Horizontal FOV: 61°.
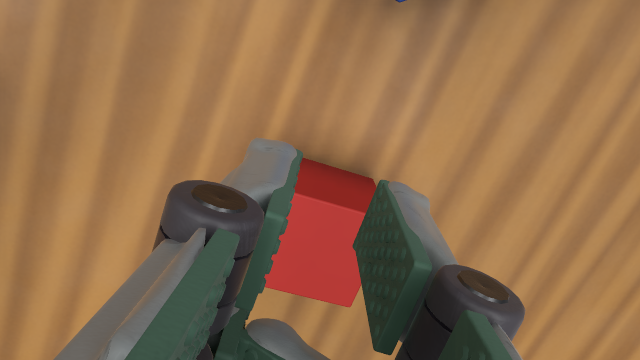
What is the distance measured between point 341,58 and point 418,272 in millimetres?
373

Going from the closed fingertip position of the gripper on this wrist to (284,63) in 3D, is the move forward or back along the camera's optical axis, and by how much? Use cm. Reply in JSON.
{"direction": "forward", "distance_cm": 31.9}

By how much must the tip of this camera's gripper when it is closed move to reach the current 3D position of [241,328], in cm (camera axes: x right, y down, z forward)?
(-1.3, 0.6, -1.7)

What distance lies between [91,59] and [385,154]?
0.852 feet

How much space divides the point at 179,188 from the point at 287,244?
0.346 meters

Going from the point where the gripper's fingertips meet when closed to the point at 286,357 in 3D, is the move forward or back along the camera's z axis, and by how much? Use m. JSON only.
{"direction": "back", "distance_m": 0.021}

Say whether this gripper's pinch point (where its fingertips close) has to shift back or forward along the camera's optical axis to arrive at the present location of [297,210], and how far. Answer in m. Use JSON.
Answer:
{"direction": "forward", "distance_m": 0.288}

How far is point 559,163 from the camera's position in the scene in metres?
0.510

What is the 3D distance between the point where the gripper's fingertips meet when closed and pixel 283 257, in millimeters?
308

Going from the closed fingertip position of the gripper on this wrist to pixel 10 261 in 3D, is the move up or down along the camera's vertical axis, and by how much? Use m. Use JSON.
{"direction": "down", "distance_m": 0.052}

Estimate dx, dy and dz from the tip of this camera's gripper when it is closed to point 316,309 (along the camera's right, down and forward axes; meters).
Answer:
(-0.001, 0.110, 0.430)

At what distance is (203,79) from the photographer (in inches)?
17.53

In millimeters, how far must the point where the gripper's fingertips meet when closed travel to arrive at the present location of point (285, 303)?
437

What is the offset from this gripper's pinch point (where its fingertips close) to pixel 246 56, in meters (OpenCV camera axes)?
(-0.057, -0.125, 0.314)

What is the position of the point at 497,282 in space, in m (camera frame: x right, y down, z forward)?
(0.032, 0.018, 0.096)

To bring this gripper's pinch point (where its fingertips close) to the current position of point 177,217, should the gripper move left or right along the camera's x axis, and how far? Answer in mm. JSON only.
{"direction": "left", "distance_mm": 18}

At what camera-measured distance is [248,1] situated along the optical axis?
0.423m

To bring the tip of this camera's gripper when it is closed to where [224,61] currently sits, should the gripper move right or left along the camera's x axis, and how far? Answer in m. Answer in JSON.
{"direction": "left", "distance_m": 0.075}

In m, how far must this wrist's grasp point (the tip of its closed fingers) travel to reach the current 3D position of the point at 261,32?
0.341

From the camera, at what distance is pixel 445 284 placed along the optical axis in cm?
8.9
